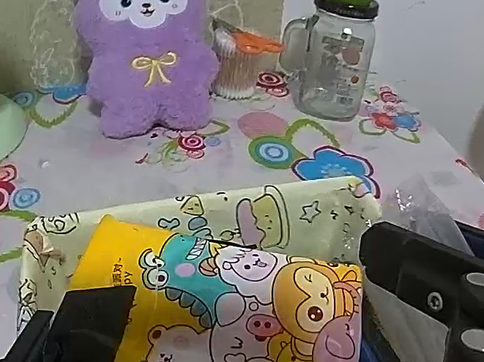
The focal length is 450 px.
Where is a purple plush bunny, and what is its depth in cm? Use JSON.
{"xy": [140, 9], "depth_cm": 41.9}
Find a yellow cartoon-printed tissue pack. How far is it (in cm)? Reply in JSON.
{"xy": [237, 349], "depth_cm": 9.6}
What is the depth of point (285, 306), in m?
0.10
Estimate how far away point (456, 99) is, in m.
0.70
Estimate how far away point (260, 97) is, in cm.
53.5
